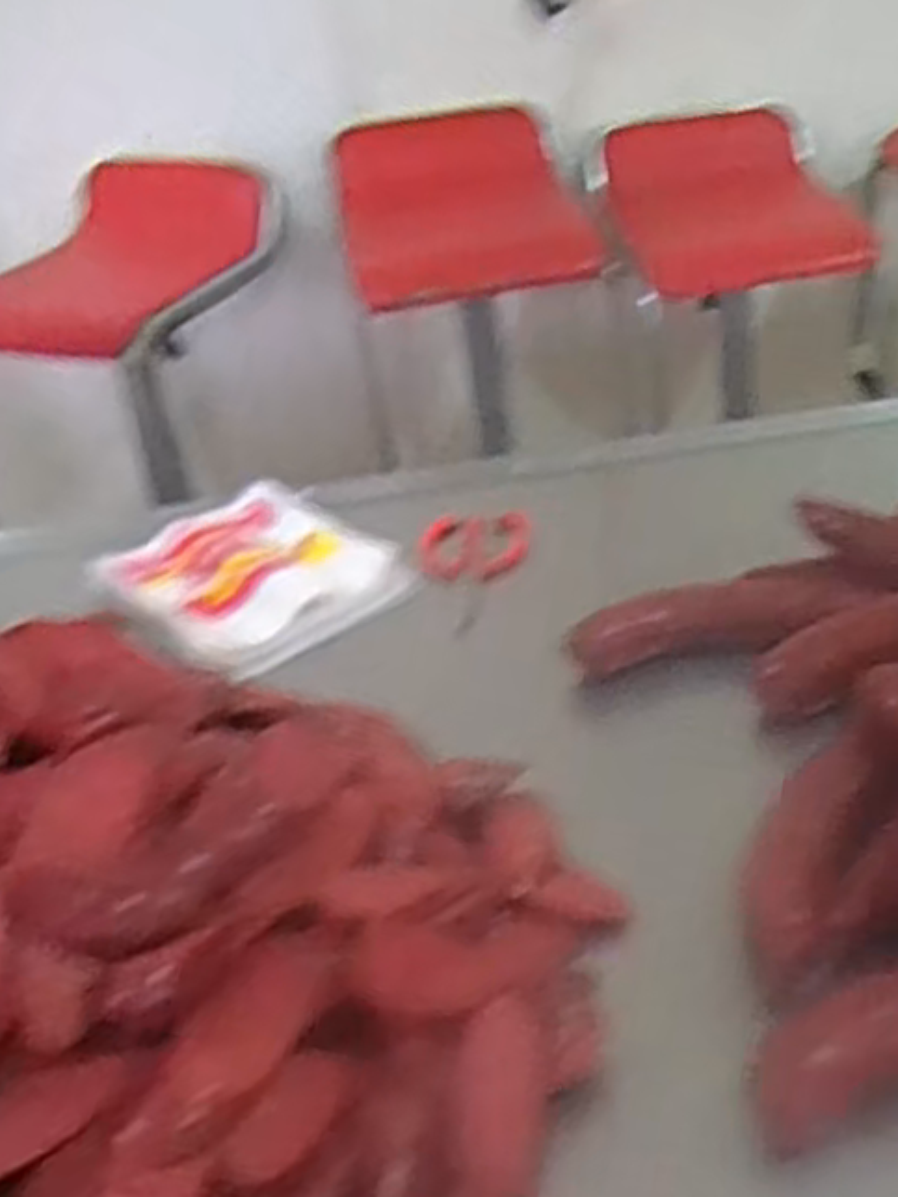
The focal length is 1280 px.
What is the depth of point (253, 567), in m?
0.932
